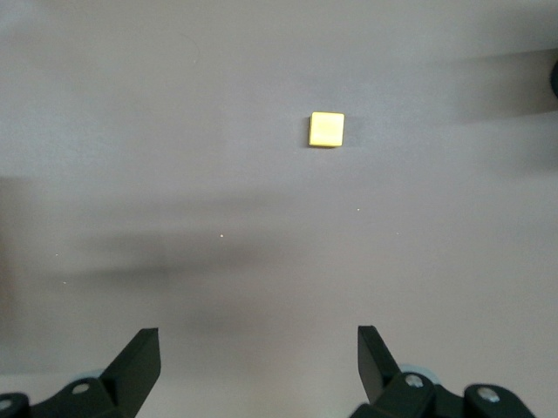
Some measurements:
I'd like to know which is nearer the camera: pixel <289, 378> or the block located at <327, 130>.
the block located at <327, 130>

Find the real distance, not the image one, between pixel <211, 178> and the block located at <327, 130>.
approximately 8.5 inches

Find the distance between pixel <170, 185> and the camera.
approximately 23.4 inches

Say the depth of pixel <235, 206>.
approximately 23.5 inches

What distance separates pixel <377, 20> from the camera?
approximately 21.3 inches

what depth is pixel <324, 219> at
approximately 23.4 inches

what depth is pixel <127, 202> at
approximately 23.8 inches

